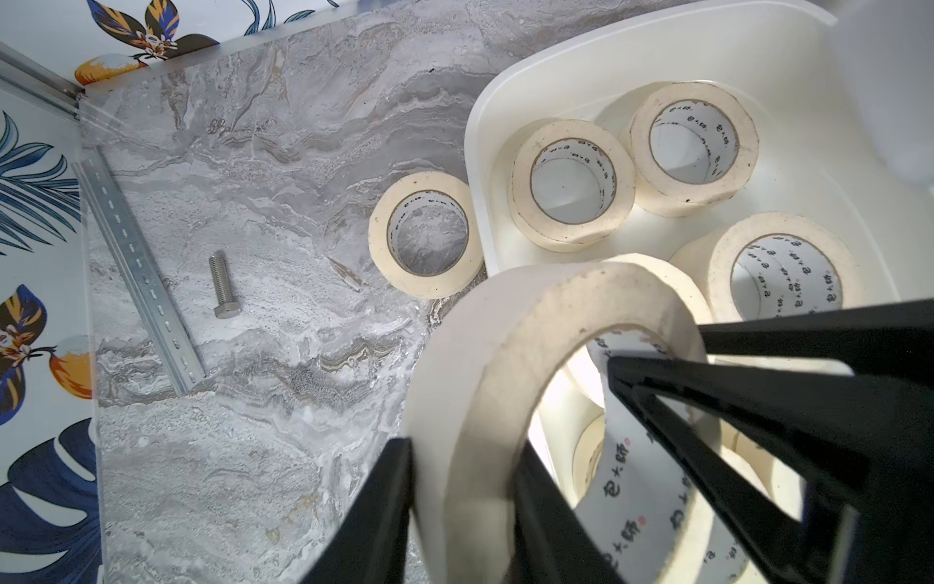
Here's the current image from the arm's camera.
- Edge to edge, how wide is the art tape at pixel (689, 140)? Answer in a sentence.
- Measured across, the art tape at pixel (689, 140) comes to 4.5 inches.
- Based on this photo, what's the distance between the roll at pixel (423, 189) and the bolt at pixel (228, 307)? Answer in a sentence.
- The segment joining the roll at pixel (423, 189) and the bolt at pixel (228, 307) has a length of 9.0 inches.
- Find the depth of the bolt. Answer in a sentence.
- The distance from the camera to the bolt is 13.1 inches.
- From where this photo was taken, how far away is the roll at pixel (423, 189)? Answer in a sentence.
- The photo places the roll at pixel (423, 189) at a depth of 12.6 inches.
